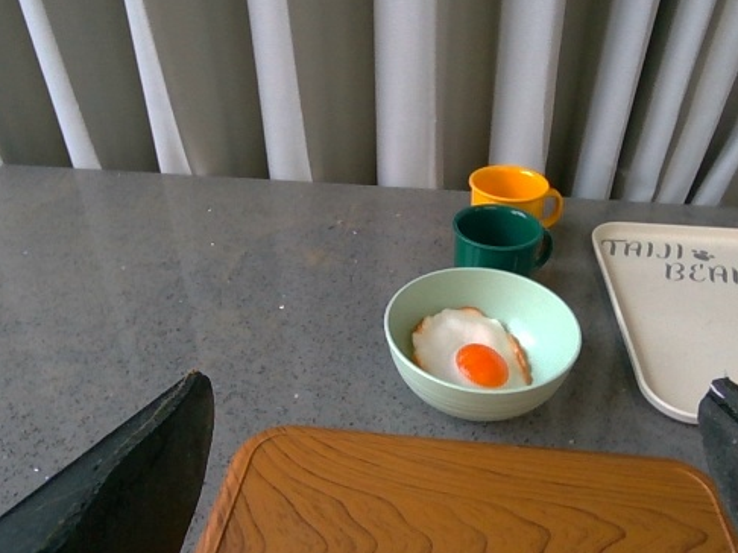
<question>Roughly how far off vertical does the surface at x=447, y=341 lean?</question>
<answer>About 80 deg</answer>
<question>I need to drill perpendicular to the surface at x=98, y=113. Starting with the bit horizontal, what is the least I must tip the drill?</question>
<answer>About 5 deg</answer>
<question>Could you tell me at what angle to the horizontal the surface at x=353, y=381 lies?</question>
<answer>About 0 deg</answer>
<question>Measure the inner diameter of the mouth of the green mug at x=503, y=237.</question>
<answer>About 65 mm</answer>
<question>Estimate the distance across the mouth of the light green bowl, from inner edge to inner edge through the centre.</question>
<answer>About 130 mm</answer>
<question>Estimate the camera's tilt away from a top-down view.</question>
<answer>About 57 deg</answer>
